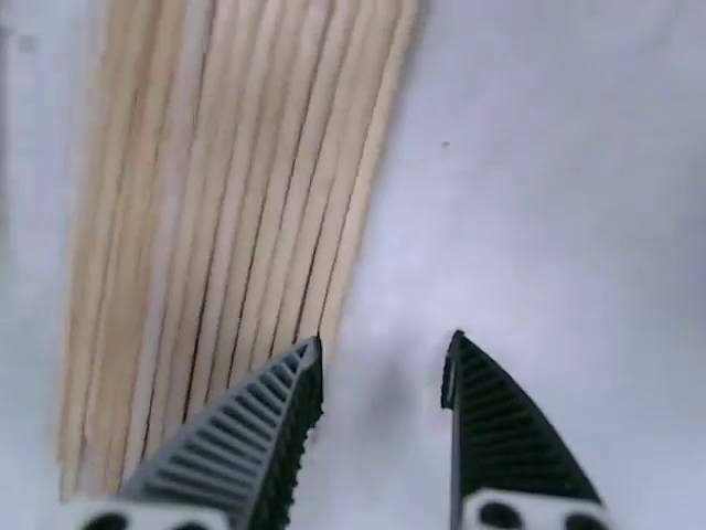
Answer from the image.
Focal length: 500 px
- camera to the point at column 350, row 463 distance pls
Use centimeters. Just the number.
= 17.6
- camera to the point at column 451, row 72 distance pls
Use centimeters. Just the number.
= 13.4
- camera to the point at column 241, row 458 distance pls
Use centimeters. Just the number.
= 8.9
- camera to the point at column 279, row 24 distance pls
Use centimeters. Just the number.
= 13.4
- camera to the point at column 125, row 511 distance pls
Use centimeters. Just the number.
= 7.5
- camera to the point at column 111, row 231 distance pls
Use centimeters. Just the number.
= 15.6
